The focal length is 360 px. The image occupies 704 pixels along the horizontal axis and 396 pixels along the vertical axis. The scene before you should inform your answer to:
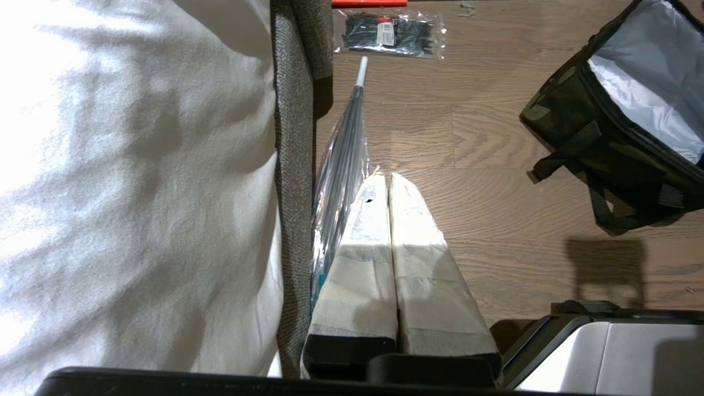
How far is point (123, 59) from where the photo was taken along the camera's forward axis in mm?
143

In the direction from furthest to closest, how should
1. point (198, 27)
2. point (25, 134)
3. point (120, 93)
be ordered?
point (198, 27), point (120, 93), point (25, 134)

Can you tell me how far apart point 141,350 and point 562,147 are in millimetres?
655

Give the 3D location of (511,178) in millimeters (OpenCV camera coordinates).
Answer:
(275, -41, 616)

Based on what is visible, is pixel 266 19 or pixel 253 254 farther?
pixel 266 19

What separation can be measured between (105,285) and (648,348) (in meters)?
0.531

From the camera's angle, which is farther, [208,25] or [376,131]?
[376,131]

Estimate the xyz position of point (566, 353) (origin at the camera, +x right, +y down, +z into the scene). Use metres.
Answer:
(0.248, 0.175, 0.408)

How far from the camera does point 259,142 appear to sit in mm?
278

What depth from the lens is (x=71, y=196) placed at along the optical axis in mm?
121

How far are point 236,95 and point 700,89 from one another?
726mm

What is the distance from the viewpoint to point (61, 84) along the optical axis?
11.9 cm

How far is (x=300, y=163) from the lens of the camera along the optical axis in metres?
0.409

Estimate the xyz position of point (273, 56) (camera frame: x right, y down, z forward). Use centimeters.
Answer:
(-7.6, -13.9, 34.1)

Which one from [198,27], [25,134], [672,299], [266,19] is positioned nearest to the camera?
[25,134]

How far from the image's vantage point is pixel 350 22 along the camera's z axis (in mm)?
674

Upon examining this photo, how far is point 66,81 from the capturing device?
0.121 metres

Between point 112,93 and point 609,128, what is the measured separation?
614 mm

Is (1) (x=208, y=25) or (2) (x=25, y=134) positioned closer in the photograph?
(2) (x=25, y=134)

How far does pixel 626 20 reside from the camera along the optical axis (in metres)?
0.559

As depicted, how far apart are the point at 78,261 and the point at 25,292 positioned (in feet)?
0.057

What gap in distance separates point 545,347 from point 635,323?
4.36 inches

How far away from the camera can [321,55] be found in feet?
1.805
